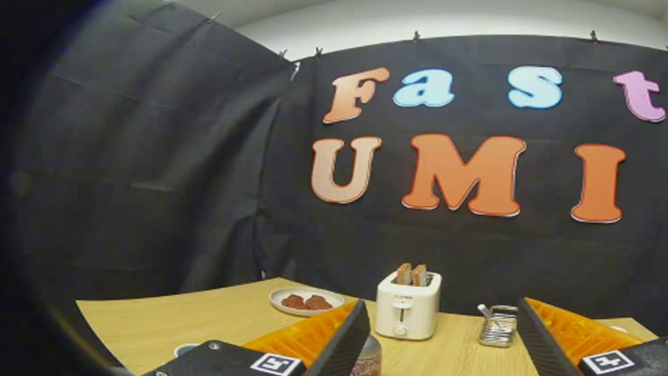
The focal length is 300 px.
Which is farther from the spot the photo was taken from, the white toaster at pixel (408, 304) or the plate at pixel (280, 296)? The plate
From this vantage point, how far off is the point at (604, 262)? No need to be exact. 58 centimeters
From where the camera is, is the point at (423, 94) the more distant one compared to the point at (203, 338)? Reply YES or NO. YES
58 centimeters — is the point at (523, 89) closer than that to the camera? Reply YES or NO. NO
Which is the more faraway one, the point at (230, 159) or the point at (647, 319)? The point at (230, 159)
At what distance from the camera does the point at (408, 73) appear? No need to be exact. 105 centimeters
